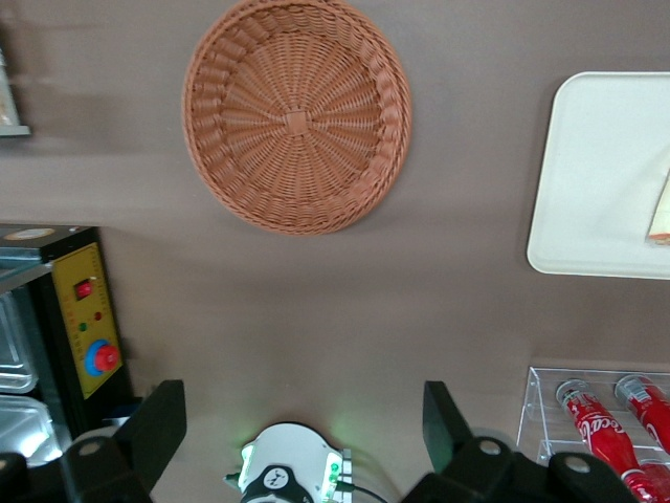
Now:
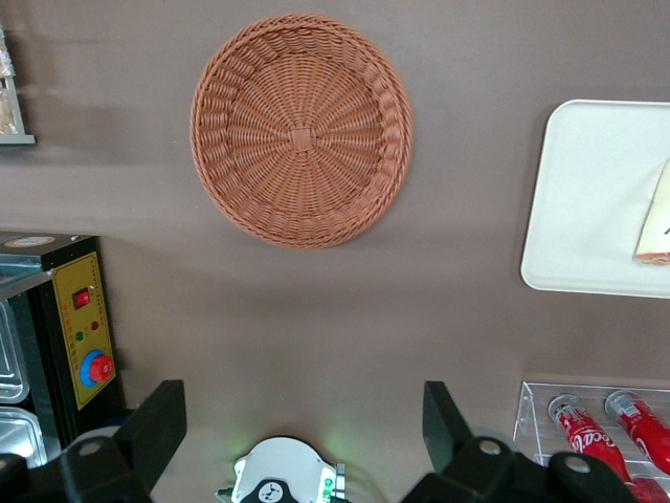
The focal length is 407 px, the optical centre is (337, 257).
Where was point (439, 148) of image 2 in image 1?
[439, 128]
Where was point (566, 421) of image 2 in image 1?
[574, 407]
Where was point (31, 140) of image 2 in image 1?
[26, 131]
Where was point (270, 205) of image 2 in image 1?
[268, 192]
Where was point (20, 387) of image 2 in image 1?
[28, 377]
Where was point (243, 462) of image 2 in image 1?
[250, 448]
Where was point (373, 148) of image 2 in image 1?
[371, 130]
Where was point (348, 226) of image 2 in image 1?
[346, 212]
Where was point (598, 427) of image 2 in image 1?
[607, 412]
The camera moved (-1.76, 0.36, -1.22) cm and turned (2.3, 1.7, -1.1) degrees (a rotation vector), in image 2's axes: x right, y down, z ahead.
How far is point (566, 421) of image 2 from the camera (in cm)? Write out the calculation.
Match in image 1: (574, 407)
Lens distortion: small
Without the rotation = (574, 407) rotated by (-2.3, -1.7, 1.1) degrees = (559, 428)
Shift in x = 559 - 566 = -7 px, too small to triangulate
Estimated depth: about 60.4 cm
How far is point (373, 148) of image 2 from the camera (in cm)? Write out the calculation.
Match in image 1: (371, 130)
Lens distortion: small
Without the rotation = (371, 130) rotated by (-2.3, -1.7, 1.1) degrees = (361, 149)
Shift in x = 361 - 373 = -12 px
Pixels from centre = 361 - 337 = 24 px
Depth = (focal length * move right - pixels from centre * move ahead) / shift = (407 * (-1.76) - 24 * (-1.22)) / (-12) = (-716.32 - (-29.28)) / (-12) = -687.04 / (-12) = 57.3 cm
